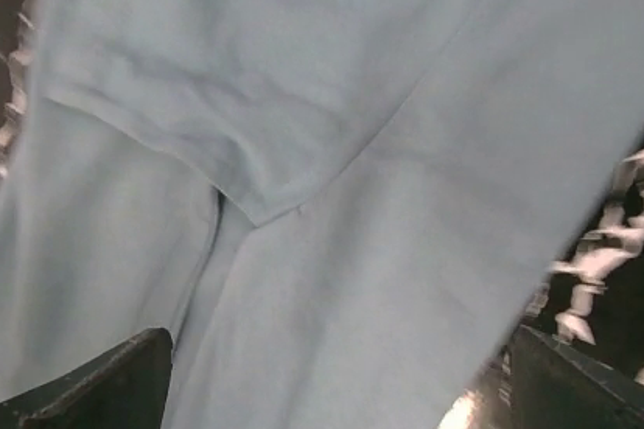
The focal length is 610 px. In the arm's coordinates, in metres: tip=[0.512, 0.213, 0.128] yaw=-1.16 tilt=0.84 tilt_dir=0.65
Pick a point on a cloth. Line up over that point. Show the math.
Cloth: at (409, 78)
Where the gripper would land: (410, 296)
Offset right in the image: about 0.001 m
Offset up in the image: about 0.088 m
Image right, in the arm's axes = (cos(yaw), sin(yaw)) = (cos(-1.16), sin(-1.16)) = (0.399, -0.917)
Image up, in the arm's axes = (-sin(yaw), cos(yaw)) = (0.917, 0.399)
Move = offset right * image right + offset up * image up = 0.001 * (0.399, -0.917) + 0.088 * (0.917, 0.399) = (0.081, 0.034) m
New position = tip + move = (0.512, 0.213) + (0.081, 0.034) = (0.593, 0.247) m
Length of the move = sqrt(0.081^2 + 0.034^2) = 0.088 m
Lined up before the move (within 0.02 m)? 0.088 >= 0.02, so no
